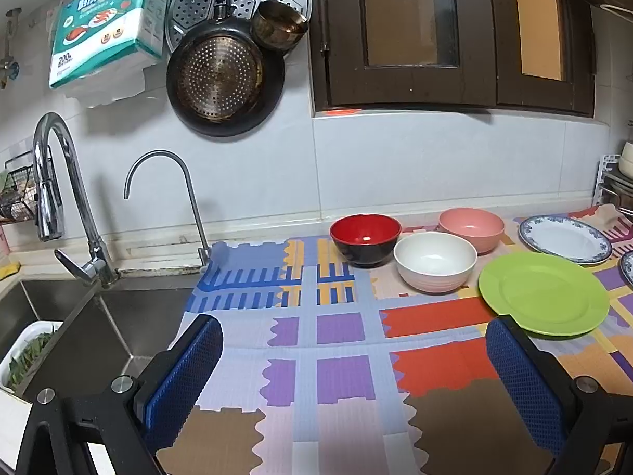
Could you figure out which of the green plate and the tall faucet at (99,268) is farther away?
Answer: The tall faucet
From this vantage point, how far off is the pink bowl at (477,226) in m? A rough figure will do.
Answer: 0.61m
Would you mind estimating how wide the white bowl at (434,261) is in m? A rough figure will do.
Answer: 0.12m
